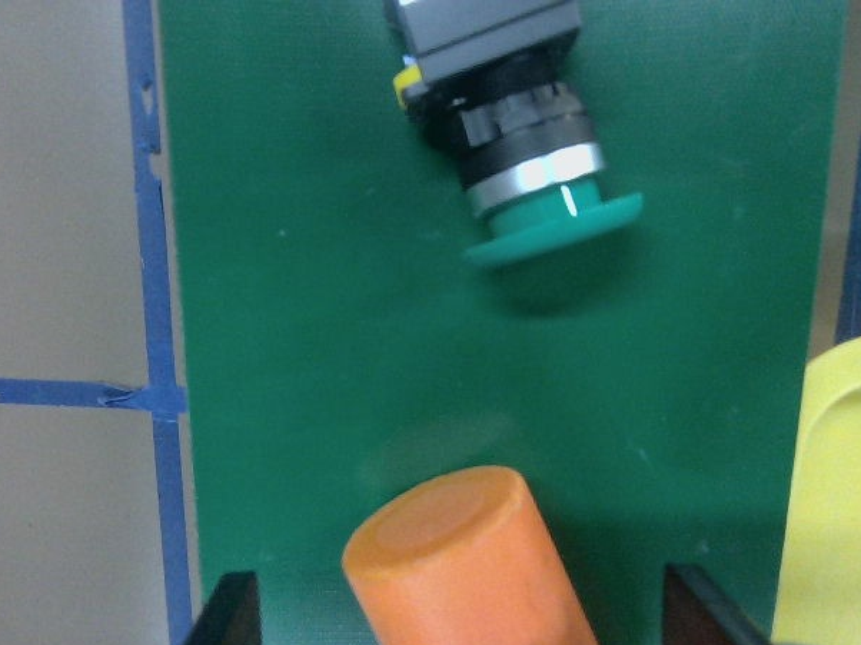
Please estimate the fingertips' distance from the plain orange cylinder. (in cm)
Distance is 3.2cm.

